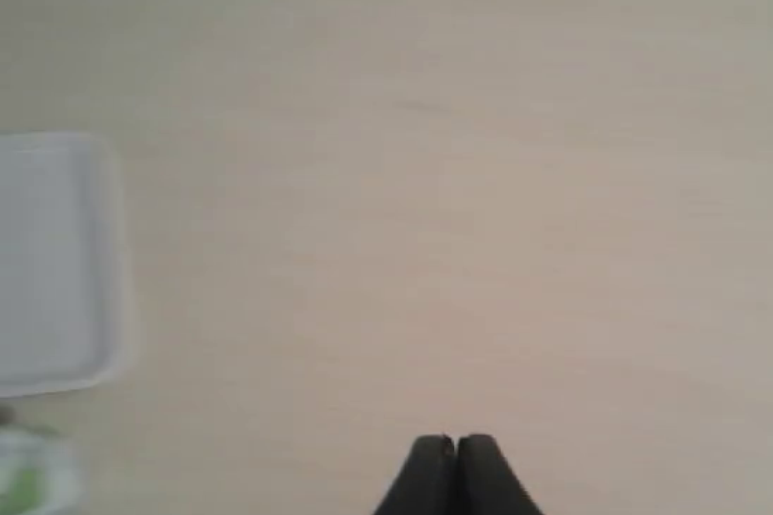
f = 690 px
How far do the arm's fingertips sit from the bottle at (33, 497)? My estimate: 36.7 cm.
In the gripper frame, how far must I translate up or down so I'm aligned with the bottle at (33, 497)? Move 16.8 cm down.
